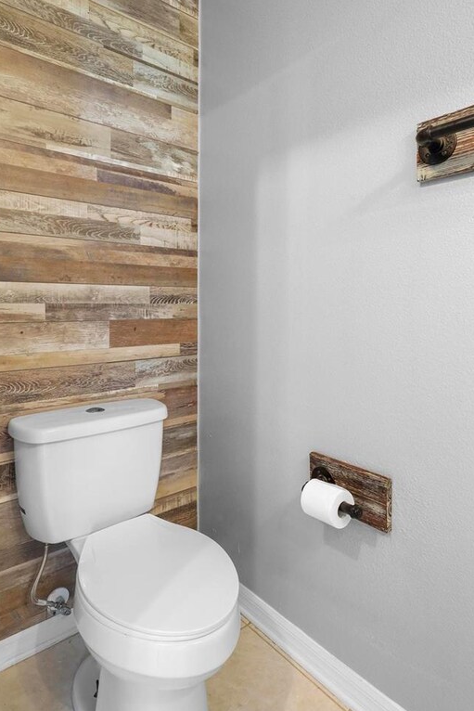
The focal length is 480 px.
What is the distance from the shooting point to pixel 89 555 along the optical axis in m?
1.32

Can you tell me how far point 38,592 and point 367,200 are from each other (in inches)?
61.9

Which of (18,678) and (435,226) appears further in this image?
(18,678)

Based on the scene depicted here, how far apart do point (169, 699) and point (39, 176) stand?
1.47 meters

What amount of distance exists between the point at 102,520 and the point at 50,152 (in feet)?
3.75

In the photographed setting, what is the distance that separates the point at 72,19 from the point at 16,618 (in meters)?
1.90

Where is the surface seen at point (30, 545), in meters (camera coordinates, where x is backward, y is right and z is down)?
(-1.56, -0.66, 0.60)

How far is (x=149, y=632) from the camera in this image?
3.42ft

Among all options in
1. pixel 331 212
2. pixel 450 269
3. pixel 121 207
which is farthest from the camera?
pixel 121 207

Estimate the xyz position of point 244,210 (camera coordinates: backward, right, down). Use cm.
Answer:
(-165, 3, -50)

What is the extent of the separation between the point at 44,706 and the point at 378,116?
1855mm

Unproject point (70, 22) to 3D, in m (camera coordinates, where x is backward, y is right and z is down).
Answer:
(-1.50, -0.53, -1.05)

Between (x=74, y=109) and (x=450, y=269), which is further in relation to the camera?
(x=74, y=109)

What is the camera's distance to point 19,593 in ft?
5.08

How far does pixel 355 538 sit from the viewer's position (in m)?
1.35

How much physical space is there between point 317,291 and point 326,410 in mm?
349

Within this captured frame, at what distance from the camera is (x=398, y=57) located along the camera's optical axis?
45.1 inches

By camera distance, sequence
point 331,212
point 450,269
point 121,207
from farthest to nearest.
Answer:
point 121,207
point 331,212
point 450,269

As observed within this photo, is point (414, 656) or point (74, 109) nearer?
point (414, 656)

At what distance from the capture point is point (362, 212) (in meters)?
1.26

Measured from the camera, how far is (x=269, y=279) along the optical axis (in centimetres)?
157

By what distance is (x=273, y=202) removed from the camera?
153cm

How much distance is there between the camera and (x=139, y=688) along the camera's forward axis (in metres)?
1.12
